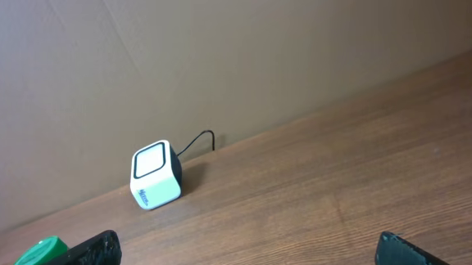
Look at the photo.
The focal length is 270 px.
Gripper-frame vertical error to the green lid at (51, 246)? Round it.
down 0.21 m
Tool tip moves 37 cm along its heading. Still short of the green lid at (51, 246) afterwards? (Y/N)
N
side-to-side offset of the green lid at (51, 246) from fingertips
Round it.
left 0.28 m
